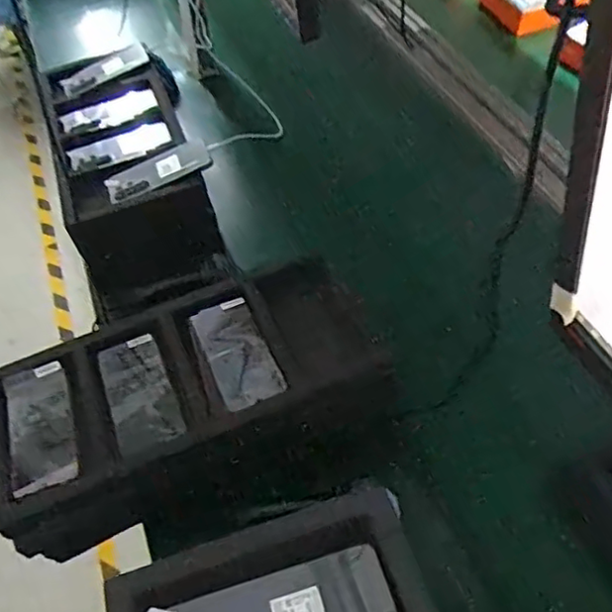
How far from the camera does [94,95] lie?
117.5cm

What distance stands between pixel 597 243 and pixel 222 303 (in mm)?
558

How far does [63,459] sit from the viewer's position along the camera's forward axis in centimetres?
73.3

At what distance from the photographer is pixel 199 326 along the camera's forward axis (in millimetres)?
826

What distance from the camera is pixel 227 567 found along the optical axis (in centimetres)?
47.0

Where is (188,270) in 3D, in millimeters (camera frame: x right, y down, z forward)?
(-188, -56, 1042)

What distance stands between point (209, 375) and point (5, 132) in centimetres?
228.4

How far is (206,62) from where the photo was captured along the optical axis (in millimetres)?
1486

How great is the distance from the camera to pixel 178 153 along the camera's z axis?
3.311ft

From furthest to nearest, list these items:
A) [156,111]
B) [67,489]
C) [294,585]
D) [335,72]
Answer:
1. [335,72]
2. [156,111]
3. [67,489]
4. [294,585]

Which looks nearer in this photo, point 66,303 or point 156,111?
point 156,111

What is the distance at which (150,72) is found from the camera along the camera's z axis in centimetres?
123.0

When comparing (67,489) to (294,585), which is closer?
(294,585)

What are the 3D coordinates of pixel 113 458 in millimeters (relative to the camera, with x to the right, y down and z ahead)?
(-219, 173, 732)

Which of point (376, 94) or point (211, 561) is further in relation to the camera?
point (376, 94)

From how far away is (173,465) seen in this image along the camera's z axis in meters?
0.726

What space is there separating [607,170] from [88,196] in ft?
2.818

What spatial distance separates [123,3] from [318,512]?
5.114 feet

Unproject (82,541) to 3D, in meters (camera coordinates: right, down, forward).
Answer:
(-0.251, 0.264, 0.720)

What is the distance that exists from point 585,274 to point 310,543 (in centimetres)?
26.8

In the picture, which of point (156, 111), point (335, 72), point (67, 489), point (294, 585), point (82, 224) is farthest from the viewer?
point (335, 72)

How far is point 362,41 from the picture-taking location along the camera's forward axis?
1278 millimetres

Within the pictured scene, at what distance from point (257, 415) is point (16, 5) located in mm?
1886
